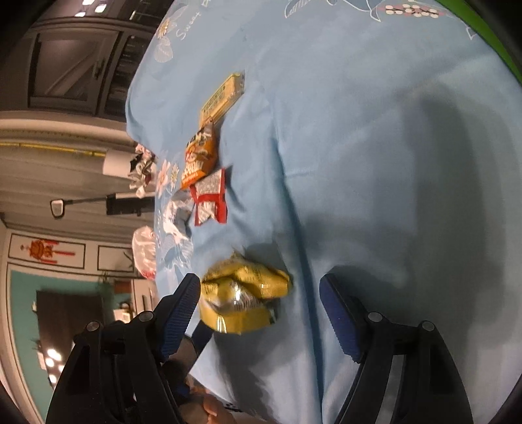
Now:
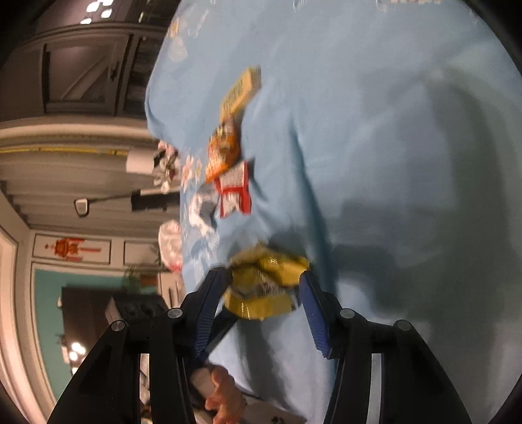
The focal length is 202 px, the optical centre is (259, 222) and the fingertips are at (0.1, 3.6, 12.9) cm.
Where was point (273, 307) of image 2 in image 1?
[250, 321]
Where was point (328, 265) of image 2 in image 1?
[308, 277]
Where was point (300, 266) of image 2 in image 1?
[279, 279]
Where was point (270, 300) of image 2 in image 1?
[247, 314]
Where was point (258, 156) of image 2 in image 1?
[236, 164]
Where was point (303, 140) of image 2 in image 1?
[284, 148]
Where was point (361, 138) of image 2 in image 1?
[344, 148]
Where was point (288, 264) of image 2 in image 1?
[266, 277]
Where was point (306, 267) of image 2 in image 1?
[285, 280]
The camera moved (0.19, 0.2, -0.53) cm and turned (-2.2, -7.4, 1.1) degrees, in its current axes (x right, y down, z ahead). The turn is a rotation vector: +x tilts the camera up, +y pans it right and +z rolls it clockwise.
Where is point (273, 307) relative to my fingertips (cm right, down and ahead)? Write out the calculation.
Match in image 1: (250, 321)
Lens distortion: small
Without the rotation = (250, 321) rotated by (2.2, 7.4, -1.1) degrees = (278, 312)
Parallax in x = 278 − 273 = 5 px, too small to triangulate
Depth by eye ≈ 14.4 cm
Right of the camera ≈ 1.0 cm
Down from the camera ≈ 6.5 cm
Offset = (right, down, depth) − fingertips = (1.0, 6.5, 14.4) − (0.1, 3.6, 12.9) = (0.9, 2.9, 1.5) cm
Is that point where the fingertips would close? no
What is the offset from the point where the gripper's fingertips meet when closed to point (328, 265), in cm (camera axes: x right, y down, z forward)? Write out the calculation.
Match in image 1: (308, 277)
Lens distortion: small
Without the rotation = (308, 277) rotated by (2.2, 7.4, -1.1) degrees = (337, 270)
Parallax in x = 337 − 328 = 9 px, too small to triangulate
Depth by eye ≈ 12.9 cm
Right of the camera ≈ 4.6 cm
Down from the camera ≈ 2.9 cm
Offset = (right, down, depth) − fingertips = (4.6, 2.9, 12.9) − (0.1, 3.6, 12.9) = (4.5, -0.7, 0.0) cm
Is that point where the fingertips would close? maybe
